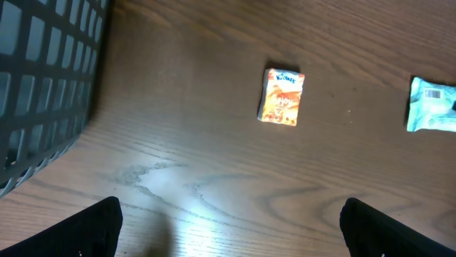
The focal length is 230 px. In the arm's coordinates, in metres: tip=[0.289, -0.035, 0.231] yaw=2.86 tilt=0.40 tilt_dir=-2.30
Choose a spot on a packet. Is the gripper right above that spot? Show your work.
Packet: at (283, 81)
Where the gripper would land: (198, 135)
Gap right in the image ≈ 0.111 m
Gap up in the image ≈ 0.076 m
Image right, in the arm's axes = (cos(yaw), sin(yaw)) = (cos(2.86), sin(2.86)) = (-0.961, 0.278)
Image up, in the arm's axes = (-sin(yaw), cos(yaw)) = (-0.278, -0.961)
Move = gap right * image right + gap up * image up = 0.111 * (-0.961, 0.278) + 0.076 * (-0.278, -0.961) = (-0.128, -0.042) m
Target = tip + move = (0.289, -0.035) + (-0.128, -0.042) = (0.161, -0.077) m
Length of the move = sqrt((-0.128)^2 + (-0.042)^2) = 0.135 m
Lined up (within 0.02 m)? 0.135 >= 0.02, so no
